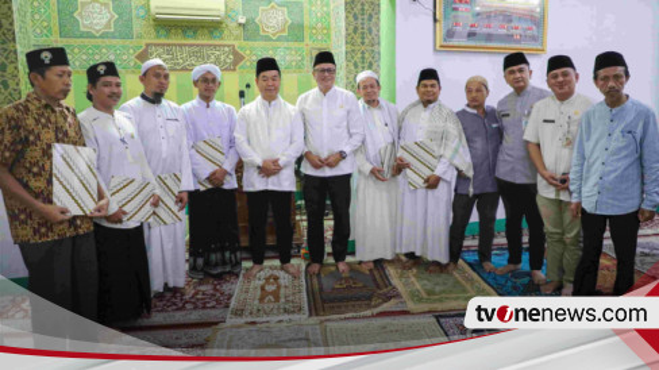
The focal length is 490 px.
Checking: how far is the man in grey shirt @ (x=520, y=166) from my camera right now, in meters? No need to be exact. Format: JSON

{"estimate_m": 3.95}

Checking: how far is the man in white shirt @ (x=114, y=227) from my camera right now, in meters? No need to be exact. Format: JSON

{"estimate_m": 3.19}

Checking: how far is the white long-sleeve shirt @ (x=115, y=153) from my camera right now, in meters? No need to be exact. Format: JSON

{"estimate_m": 3.03}

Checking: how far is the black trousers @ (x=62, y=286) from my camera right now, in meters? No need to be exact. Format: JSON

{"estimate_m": 2.77}

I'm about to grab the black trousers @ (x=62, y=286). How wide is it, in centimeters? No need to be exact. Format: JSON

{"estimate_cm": 39}

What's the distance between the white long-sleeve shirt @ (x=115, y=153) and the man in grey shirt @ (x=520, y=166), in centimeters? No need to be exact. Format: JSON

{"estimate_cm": 299}

